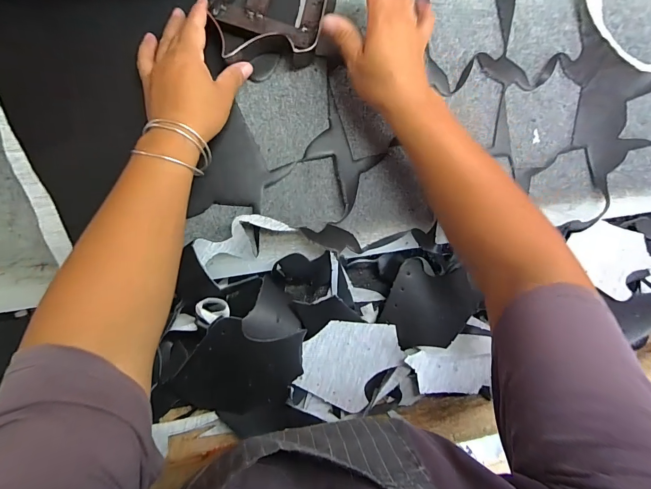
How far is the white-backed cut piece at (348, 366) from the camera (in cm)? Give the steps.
Opposite edges: (302, 358), (403, 358)
Actual size ~ 11.8 cm
Apparent size = 403 - 302 = 101 px
Focal length ~ 350 px
Depth = focal length * actual size / apparent size = 350 * 11.8 / 101 = 40.9 cm
